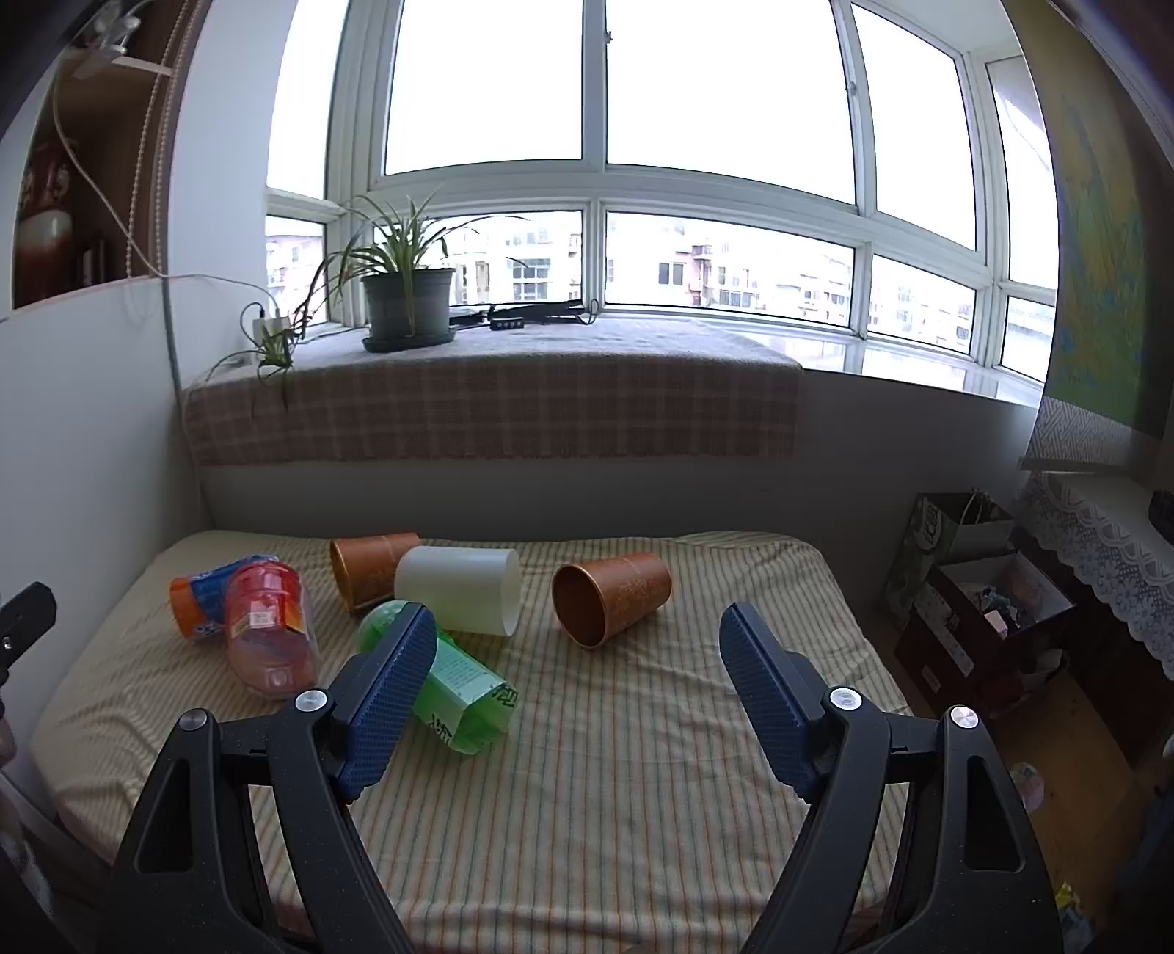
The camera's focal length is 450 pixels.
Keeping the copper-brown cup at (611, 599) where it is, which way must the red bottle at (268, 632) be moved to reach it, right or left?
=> right
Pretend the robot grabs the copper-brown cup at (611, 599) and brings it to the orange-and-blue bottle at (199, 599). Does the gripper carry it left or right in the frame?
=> left
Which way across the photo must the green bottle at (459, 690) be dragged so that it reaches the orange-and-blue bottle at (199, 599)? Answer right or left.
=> left
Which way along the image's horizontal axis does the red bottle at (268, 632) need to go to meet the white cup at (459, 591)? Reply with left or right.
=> right
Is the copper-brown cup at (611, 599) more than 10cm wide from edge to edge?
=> no
